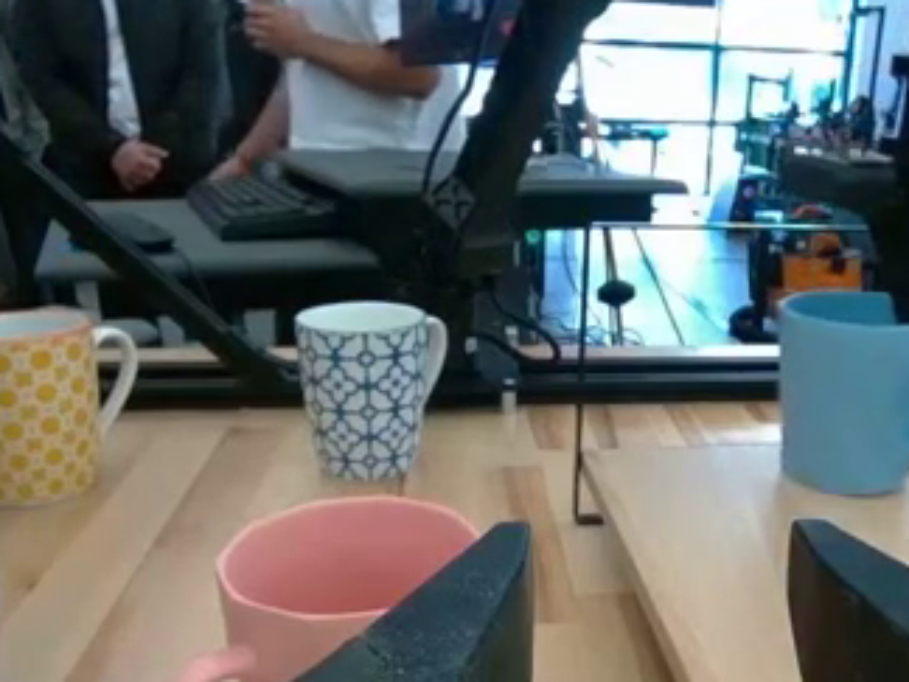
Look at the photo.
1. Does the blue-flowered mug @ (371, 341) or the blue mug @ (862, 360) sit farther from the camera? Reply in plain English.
Between the blue-flowered mug @ (371, 341) and the blue mug @ (862, 360), the object deeper in the scene is the blue-flowered mug.
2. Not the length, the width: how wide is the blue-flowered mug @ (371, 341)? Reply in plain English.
In reality, the blue-flowered mug @ (371, 341) is 8.0cm wide.
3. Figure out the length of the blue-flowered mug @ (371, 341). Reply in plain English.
The longest measurement of the blue-flowered mug @ (371, 341) is around 11.8cm.
